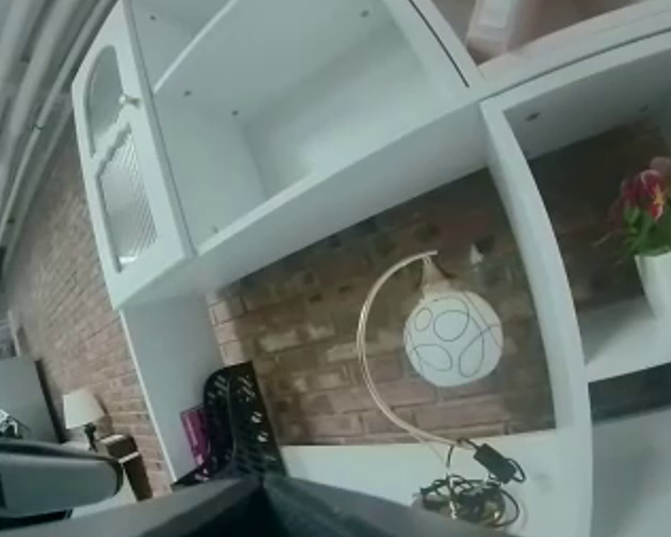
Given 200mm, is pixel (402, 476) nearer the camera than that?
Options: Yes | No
No
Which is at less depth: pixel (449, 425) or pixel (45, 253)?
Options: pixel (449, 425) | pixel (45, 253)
pixel (449, 425)
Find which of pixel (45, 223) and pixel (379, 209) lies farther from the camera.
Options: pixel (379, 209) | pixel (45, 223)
pixel (45, 223)
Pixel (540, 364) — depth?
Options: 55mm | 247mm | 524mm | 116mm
524mm
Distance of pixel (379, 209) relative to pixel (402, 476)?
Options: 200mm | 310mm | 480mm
480mm
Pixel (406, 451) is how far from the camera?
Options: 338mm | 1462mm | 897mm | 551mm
551mm
